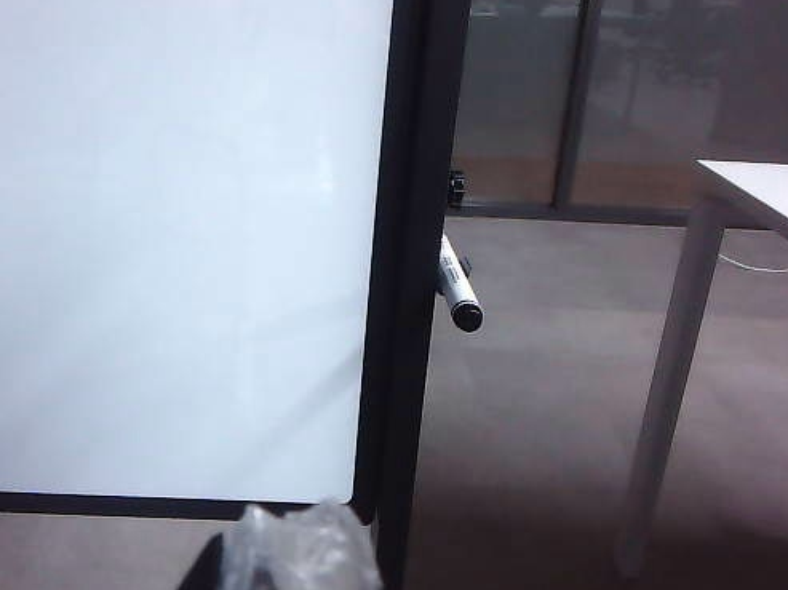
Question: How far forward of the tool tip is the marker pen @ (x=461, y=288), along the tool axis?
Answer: Around 268 mm

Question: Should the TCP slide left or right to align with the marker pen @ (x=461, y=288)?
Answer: Right

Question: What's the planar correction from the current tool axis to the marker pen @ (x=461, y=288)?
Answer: 89 mm right / 137 mm down

